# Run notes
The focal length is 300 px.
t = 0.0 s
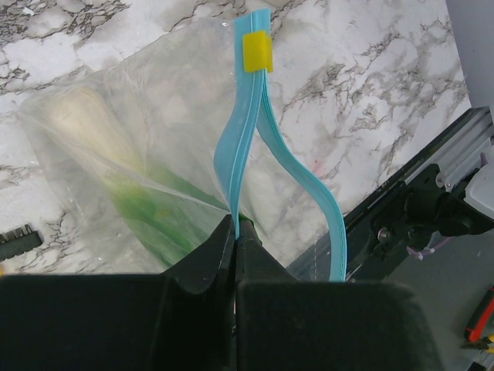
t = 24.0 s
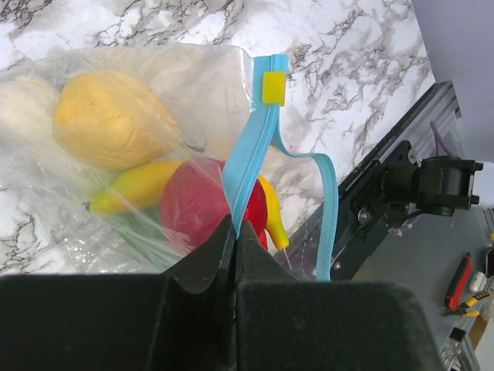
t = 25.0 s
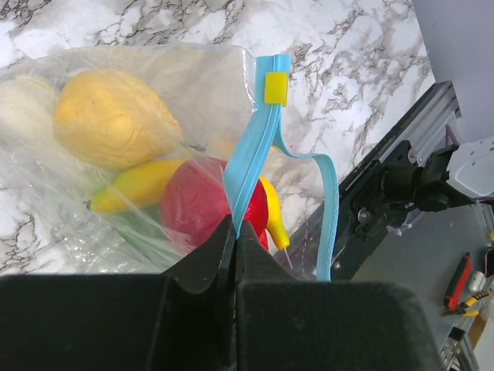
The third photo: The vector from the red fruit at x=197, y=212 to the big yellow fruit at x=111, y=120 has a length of 3.7in.
